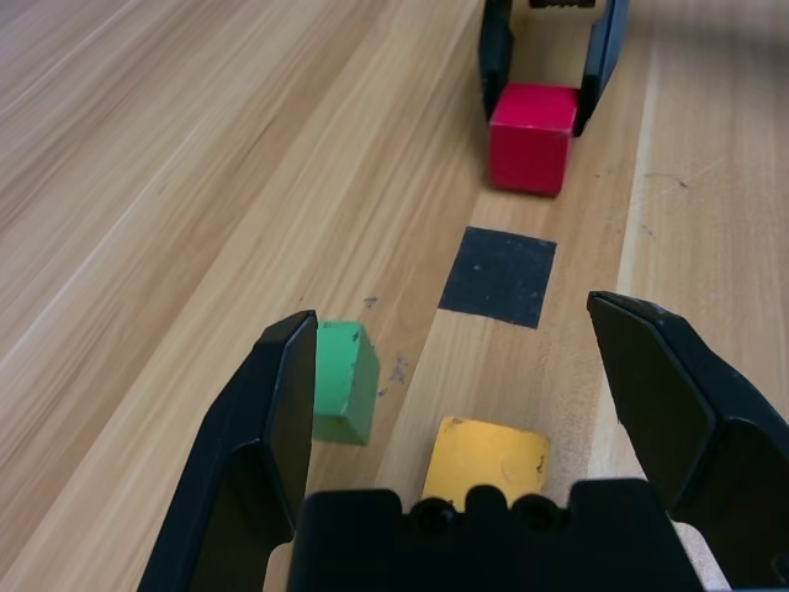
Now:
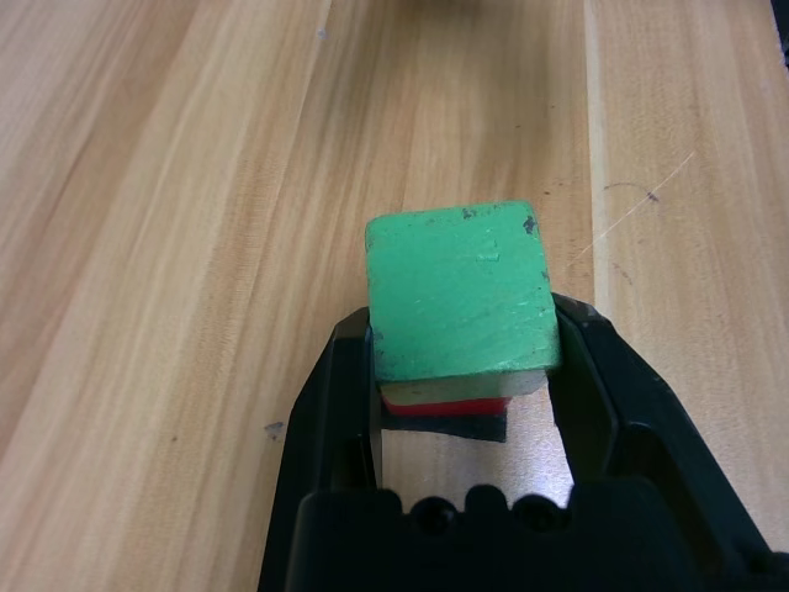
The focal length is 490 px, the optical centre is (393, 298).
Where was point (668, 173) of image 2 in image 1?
[699, 169]
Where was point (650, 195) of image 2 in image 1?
[681, 183]
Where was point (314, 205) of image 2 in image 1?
[422, 170]
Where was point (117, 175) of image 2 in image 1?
[289, 142]
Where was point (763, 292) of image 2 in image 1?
[765, 256]
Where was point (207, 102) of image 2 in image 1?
[357, 103]
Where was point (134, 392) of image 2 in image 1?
[279, 270]
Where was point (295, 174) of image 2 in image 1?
[411, 150]
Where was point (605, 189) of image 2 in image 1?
[645, 176]
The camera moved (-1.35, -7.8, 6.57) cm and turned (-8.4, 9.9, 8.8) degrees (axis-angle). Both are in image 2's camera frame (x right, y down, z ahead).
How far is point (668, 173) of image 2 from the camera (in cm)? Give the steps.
Match in image 1: (699, 169)
Lens distortion: small
Corrected for the turn = (699, 169) rotated by (8.4, -9.9, -8.8) degrees = (578, 65)
Disparity in y = 65 - 173 = -108 px
Pixels from centre = 65 - 298 = -233 px
Depth = (focal length * move down - pixels from centre * move ahead) / disparity = (490 * (-7.8) - (-233) * 6.57) / (-108) = (-3822 - (-1530.81)) / (-108) = -2291.19 / (-108) = 21.2 cm
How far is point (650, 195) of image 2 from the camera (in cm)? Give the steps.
Match in image 1: (681, 183)
Lens distortion: small
Corrected for the turn = (681, 183) rotated by (8.4, -9.9, -8.8) degrees = (563, 81)
Disparity in y = 81 - 195 = -114 px
Pixels from centre = 81 - 298 = -217 px
Depth = (focal length * move down - pixels from centre * move ahead) / disparity = (490 * (-7.8) - (-217) * 6.57) / (-114) = (-3822 - (-1425.69)) / (-114) = -2396.31 / (-114) = 21.0 cm
